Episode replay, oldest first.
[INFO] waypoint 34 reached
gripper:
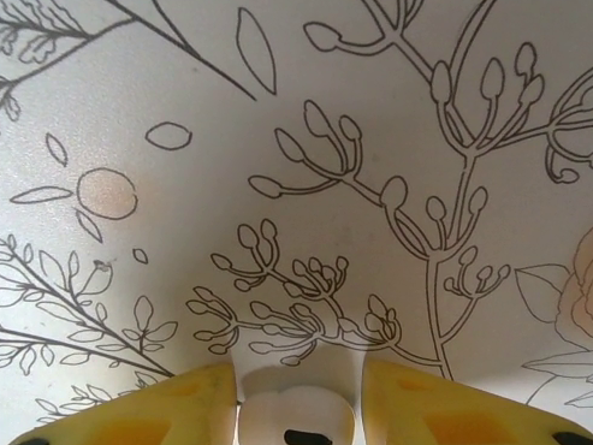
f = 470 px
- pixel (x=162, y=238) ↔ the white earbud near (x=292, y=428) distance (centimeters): 4.3
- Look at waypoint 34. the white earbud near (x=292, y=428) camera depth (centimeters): 8.8
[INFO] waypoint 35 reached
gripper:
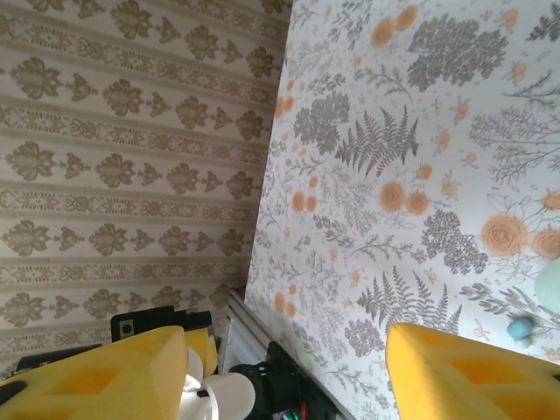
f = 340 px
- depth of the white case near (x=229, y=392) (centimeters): 14.6
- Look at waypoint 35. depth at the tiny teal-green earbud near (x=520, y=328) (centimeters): 31.0
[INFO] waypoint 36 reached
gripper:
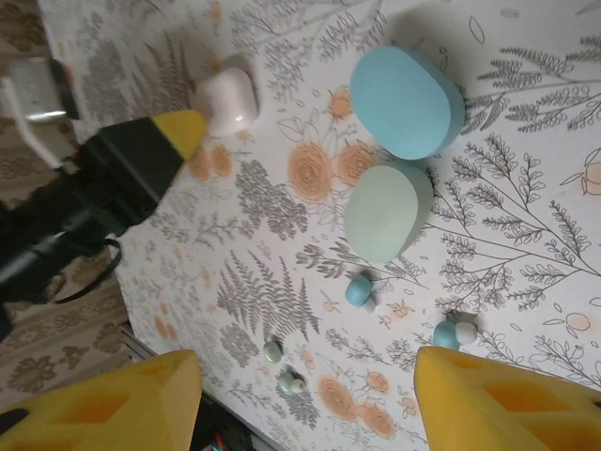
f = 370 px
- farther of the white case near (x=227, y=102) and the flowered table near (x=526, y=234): white case
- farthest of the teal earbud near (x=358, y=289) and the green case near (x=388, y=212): teal earbud
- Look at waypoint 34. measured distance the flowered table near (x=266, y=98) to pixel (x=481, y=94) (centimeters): 3.0
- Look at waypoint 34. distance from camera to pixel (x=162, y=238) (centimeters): 7.5
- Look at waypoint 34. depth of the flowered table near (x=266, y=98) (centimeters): 6.4
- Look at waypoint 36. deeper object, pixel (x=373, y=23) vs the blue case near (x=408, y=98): pixel (x=373, y=23)
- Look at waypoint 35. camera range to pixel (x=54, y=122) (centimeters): 60.2
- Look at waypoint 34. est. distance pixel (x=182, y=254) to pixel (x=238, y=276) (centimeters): 1.0
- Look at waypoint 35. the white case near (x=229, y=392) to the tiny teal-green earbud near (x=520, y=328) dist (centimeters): 29.3
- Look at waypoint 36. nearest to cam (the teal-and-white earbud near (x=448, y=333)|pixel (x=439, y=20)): pixel (x=439, y=20)
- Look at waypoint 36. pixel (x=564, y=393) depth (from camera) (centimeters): 6.5
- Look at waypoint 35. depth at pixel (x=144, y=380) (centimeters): 6.8
